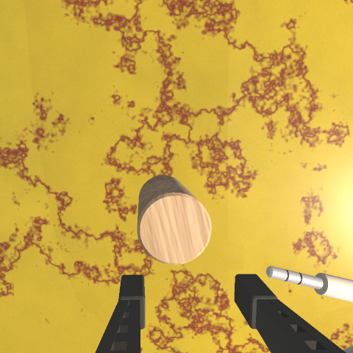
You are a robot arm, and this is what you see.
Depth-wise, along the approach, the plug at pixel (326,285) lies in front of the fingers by 4 cm.
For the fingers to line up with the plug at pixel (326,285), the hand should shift 8 cm to the right.
